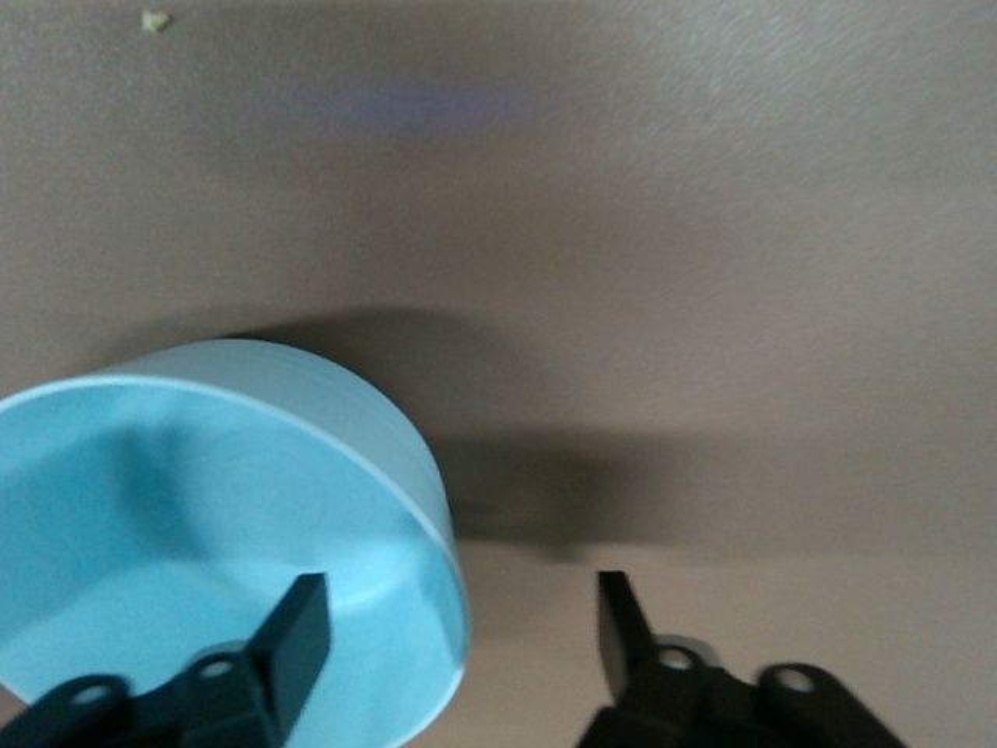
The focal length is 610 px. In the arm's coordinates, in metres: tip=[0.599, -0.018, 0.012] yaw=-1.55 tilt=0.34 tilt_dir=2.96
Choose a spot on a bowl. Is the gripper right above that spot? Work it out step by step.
Bowl: at (204, 516)
Going straight down, the gripper lands at: (462, 595)
Gap right in the picture ≈ -0.080 m
Gap up in the picture ≈ 0.011 m
Picture right, in the arm's axes = (cos(yaw), sin(yaw)) = (cos(-1.55), sin(-1.55)) = (0.021, -1.000)
Picture up, in the arm's axes = (-sin(yaw), cos(yaw)) = (1.000, 0.021)
Move = gap right · picture right + gap up · picture up = -0.080 · (0.021, -1.000) + 0.011 · (1.000, 0.021) = (0.009, 0.080) m
New position = tip + move = (0.599, -0.018) + (0.009, 0.080) = (0.608, 0.062) m
Length of the move = √(0.009² + 0.080²) = 0.081 m
Lined up (within 0.02 m)? 0.081 ≥ 0.02, so no
